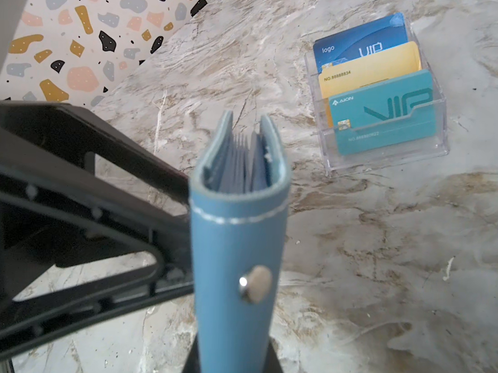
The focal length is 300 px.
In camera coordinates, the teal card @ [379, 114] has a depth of 27.7 centimetres.
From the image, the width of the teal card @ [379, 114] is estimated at 5.5 centimetres.
